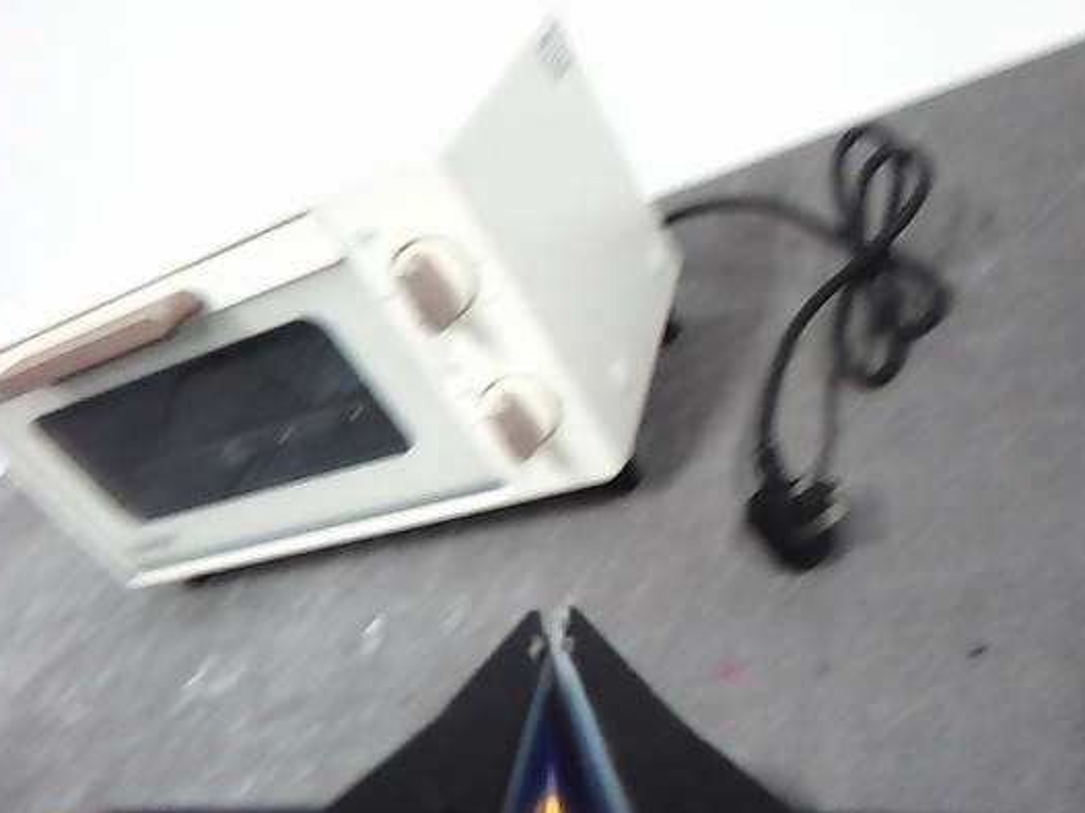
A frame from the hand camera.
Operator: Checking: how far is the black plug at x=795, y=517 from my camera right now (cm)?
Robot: 36.6 centimetres
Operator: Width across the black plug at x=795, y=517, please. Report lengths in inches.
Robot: 1.3 inches
